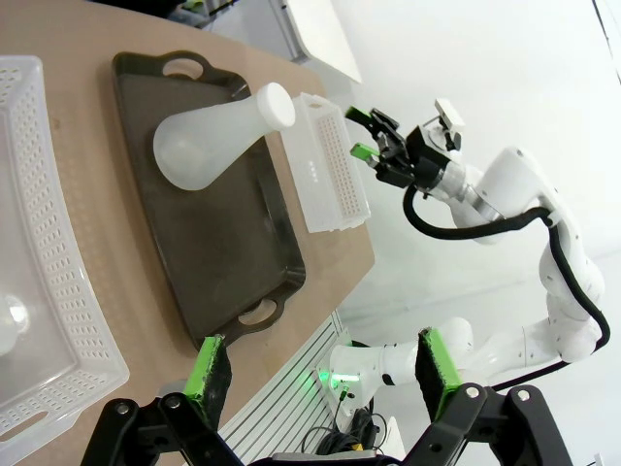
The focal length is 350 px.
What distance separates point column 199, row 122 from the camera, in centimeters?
37.2 cm.
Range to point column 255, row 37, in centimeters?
152.4 cm.
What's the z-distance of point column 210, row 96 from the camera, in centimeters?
52.0 cm.
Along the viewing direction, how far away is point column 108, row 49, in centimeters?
35.4 cm.
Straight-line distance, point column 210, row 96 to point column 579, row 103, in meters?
1.539 m.
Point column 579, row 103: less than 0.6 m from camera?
No.
